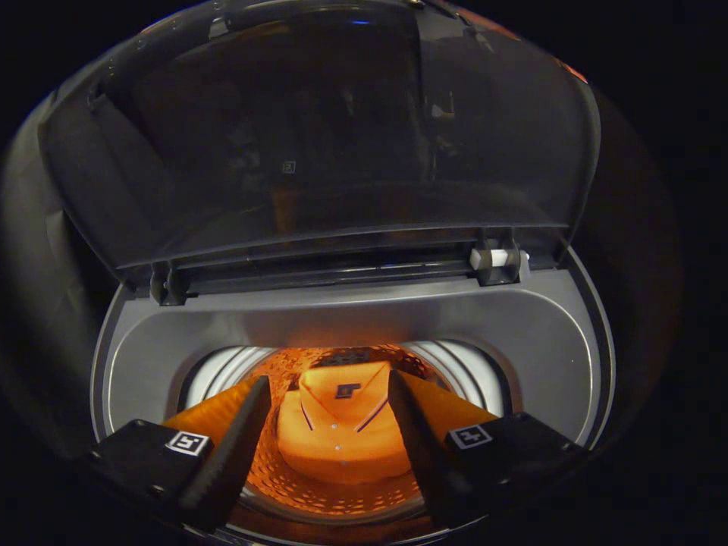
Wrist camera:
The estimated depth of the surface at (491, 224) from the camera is 15.5 centimeters.
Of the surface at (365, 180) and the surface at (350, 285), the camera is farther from the surface at (350, 285).
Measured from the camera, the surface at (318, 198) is 13.7 centimeters away.
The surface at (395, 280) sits 17.4 centimeters from the camera.
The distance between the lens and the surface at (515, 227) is 15.3 centimeters.
